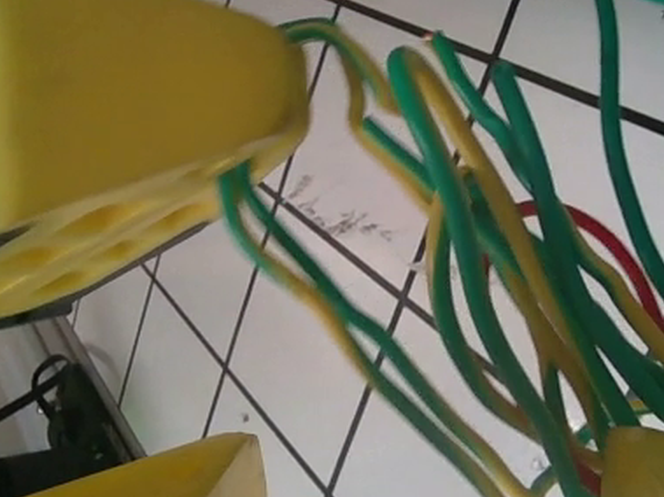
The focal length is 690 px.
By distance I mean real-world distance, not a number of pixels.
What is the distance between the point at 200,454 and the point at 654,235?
0.526ft

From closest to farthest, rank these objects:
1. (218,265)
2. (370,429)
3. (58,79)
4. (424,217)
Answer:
(58,79)
(424,217)
(370,429)
(218,265)

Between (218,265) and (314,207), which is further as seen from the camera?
(218,265)

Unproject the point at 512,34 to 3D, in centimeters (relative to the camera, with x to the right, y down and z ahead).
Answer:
(6.5, -7.7, 23.9)

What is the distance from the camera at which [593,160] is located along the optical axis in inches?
8.42

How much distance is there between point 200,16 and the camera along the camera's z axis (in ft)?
0.290

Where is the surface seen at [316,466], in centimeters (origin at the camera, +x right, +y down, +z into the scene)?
(-0.6, 9.8, 32.2)

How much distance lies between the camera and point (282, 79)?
0.304 feet

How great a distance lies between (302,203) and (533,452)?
0.527 feet

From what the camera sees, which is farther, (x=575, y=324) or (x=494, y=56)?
(x=494, y=56)

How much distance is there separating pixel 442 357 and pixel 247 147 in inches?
7.45

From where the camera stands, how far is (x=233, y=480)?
85 mm

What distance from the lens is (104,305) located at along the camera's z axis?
1.681 feet

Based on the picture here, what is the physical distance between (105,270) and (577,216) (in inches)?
6.03

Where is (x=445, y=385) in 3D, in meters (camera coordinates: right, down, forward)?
(0.044, 0.052, 0.263)

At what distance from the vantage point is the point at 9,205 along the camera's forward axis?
0.080 metres

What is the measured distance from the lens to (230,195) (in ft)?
0.335

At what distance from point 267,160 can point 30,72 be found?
3.3 cm

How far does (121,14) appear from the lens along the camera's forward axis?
0.084 meters

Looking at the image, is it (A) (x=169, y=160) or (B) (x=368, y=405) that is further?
(B) (x=368, y=405)

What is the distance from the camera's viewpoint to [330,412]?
0.315 m

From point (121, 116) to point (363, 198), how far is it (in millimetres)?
219

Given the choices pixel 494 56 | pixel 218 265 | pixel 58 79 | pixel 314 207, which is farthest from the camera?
pixel 218 265
